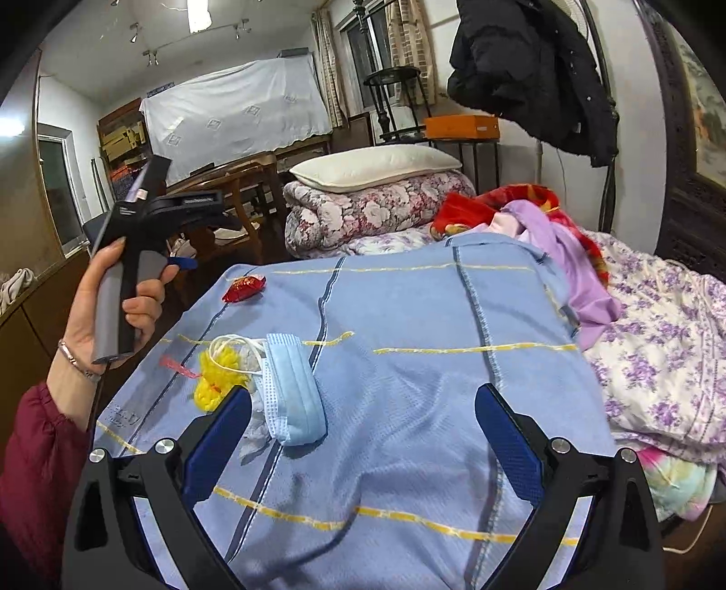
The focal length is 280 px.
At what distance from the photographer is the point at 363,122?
2218 millimetres

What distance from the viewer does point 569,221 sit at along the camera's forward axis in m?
0.651

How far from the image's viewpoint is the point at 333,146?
2.838m

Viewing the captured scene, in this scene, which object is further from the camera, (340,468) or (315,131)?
(315,131)

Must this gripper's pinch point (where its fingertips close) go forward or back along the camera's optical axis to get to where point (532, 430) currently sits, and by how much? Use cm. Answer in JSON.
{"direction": "back", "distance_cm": 5.5}

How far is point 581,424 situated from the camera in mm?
134

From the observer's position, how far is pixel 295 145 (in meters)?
2.666

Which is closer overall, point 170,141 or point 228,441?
point 228,441

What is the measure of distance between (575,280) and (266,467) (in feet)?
1.691

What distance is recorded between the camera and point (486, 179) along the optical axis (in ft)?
4.512

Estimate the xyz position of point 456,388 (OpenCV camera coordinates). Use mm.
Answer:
(65, 56, 186)

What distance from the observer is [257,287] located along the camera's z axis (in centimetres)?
36.1

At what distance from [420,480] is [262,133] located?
325.6cm

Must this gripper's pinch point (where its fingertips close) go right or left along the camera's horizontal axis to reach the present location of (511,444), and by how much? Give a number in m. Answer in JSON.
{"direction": "right", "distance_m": 0.049}

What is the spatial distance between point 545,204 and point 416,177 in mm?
570

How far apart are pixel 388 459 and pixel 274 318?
216 millimetres

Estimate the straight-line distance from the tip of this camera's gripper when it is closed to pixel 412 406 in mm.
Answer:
66

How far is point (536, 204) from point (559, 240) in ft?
1.156

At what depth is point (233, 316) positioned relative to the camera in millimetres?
333

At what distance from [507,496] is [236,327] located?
1.034ft

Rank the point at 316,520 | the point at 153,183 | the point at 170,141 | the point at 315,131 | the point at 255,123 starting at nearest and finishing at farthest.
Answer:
the point at 316,520 < the point at 153,183 < the point at 170,141 < the point at 255,123 < the point at 315,131

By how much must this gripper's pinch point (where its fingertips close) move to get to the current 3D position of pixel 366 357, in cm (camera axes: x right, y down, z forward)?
(0.1, 0.2, 9.0)

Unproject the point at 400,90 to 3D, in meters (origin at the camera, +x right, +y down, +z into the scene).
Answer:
(0.249, -1.528, 1.494)

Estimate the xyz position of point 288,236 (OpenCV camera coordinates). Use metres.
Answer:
(-0.345, -0.333, 1.206)

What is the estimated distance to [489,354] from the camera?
0.207m

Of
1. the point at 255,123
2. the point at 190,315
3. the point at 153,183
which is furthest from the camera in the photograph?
the point at 255,123
